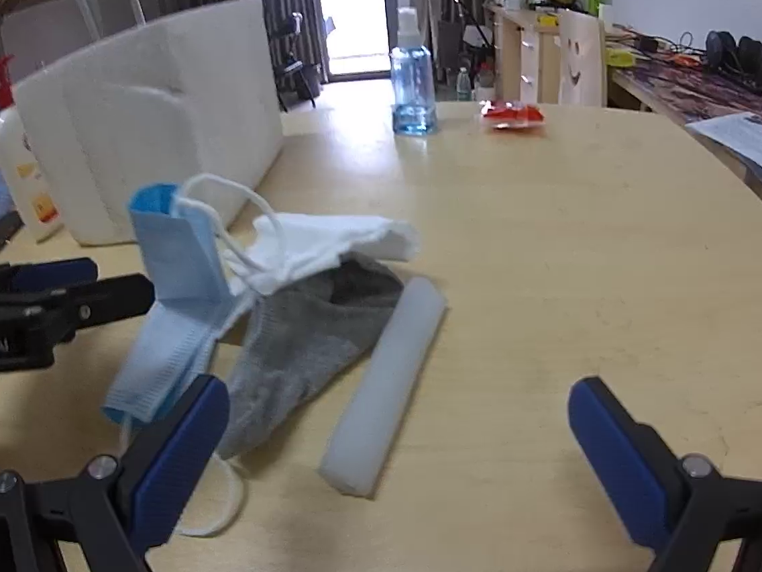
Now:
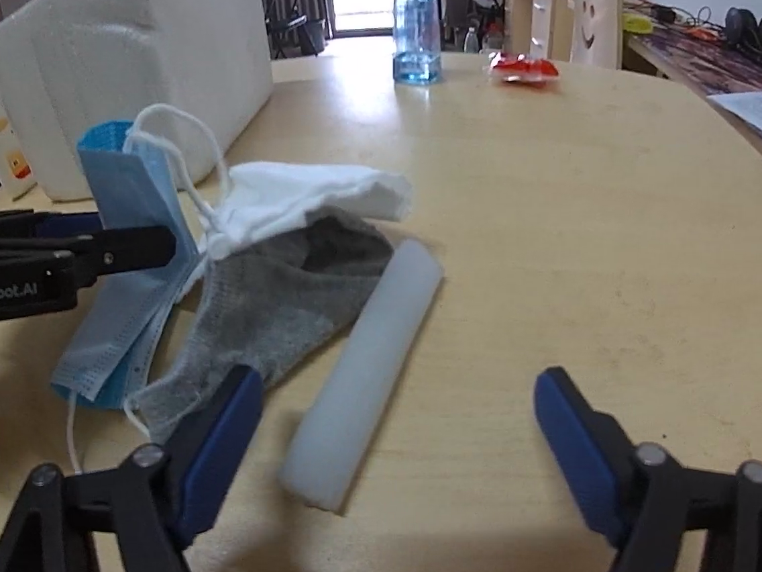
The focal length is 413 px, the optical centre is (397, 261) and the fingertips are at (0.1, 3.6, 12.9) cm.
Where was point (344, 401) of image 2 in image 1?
[371, 407]
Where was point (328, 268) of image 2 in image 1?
[350, 302]
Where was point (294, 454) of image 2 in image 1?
[331, 452]
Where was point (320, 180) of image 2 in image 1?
[342, 229]
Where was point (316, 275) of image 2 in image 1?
[342, 307]
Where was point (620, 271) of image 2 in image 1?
[602, 294]
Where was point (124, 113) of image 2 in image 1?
[161, 171]
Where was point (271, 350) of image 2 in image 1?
[307, 370]
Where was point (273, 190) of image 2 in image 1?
[297, 237]
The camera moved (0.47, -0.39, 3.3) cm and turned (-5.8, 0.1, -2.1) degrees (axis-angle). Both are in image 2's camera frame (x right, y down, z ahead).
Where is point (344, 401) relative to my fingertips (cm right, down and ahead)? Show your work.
In image 1: (371, 407)
Lens distortion: small
Corrected for the turn = (371, 407) rotated by (5.8, -0.1, 2.1) degrees = (367, 360)
Disparity in y = 360 − 401 = -41 px
Pixels from centre = 360 − 261 = 99 px
Depth = (focal length × move down − pixels from centre × move ahead) ÷ disparity = (413 × (-0.39) − 99 × 3.3) ÷ (-41) = (-161.07 − 326.7) ÷ (-41) = -487.77 ÷ (-41) = 11.9 cm
Right of the camera ≈ -1.6 cm
Down from the camera ≈ 4.3 cm
Offset = (right, down, depth) − fingertips = (-1.6, 4.3, 11.9) − (0.1, 3.6, 12.9) = (-1.7, 0.7, -1.0) cm
If I closed now, would that point be between the fingertips? yes
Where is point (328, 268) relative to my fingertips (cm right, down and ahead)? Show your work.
In image 1: (350, 302)
Lens distortion: small
Corrected for the turn = (350, 302) rotated by (5.8, -0.1, 2.1) degrees = (349, 258)
Disparity in x = 349 − 328 = 21 px
Pixels from centre = 349 − 397 = -48 px
Depth = (focal length × move right − pixels from centre × move ahead) ÷ disparity = (413 × 0.47 − (-48) × 3.3) ÷ 21 = (194.11 − (-158.4)) ÷ 21 = 352.51 ÷ 21 = 16.8 cm
Right of the camera = (x − centre x) × depth ÷ focal length = (328 − 397) × 16.8 ÷ 413 = -2.8 cm
Down from the camera = (y − centre y) × depth ÷ focal length = (268 − 261) × 16.8 ÷ 413 = 0.3 cm
Offset = (right, down, depth) − fingertips = (-2.8, 0.3, 16.8) − (0.1, 3.6, 12.9) = (-2.9, -3.3, 3.9) cm
If I closed now, would that point be between the fingertips? no
